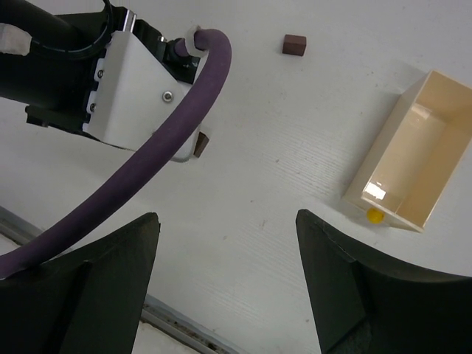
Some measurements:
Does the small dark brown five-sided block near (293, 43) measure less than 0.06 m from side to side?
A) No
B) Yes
B) Yes

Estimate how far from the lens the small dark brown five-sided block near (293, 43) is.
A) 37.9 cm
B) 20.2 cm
A) 37.9 cm

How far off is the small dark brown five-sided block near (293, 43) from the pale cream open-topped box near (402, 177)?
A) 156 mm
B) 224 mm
B) 224 mm

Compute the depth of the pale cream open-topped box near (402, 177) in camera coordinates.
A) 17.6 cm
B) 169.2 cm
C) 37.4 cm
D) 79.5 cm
C) 37.4 cm

